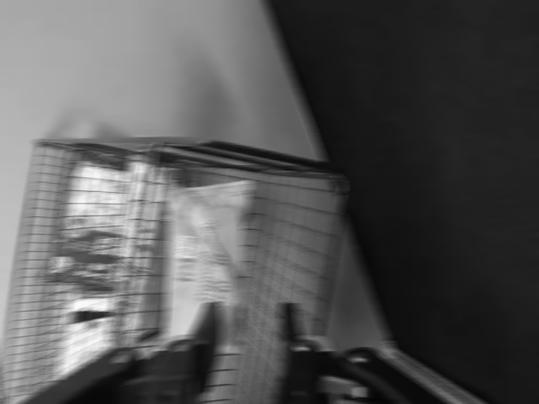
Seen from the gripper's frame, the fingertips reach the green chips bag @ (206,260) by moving 26 mm to the left, 22 mm up and 22 mm forward.
